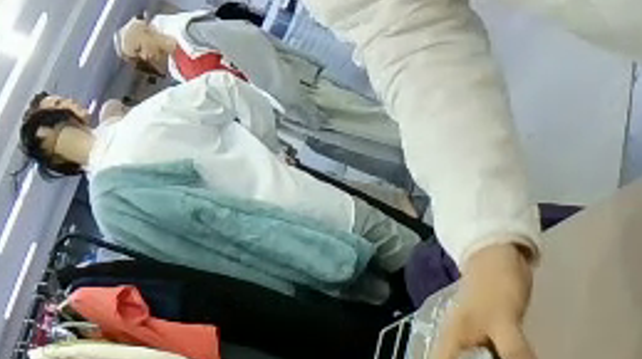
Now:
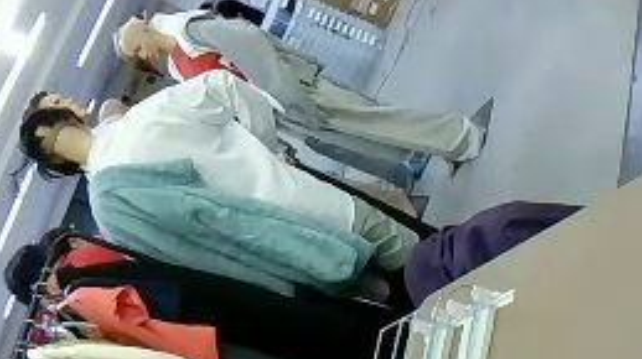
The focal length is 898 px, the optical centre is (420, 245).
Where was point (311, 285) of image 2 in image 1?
[311, 286]
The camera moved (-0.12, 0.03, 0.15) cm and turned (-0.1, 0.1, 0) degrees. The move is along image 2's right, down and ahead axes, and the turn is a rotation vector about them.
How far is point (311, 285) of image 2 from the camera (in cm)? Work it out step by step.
Match in image 1: (311, 286)
Lens distortion: small
With the camera's turn undone = (311, 286) rotated by (0.1, -0.1, 0) degrees = (309, 284)
Parallax in x = 309 − 311 = -2 px, too small to triangulate
Estimated depth ≈ 213.7 cm
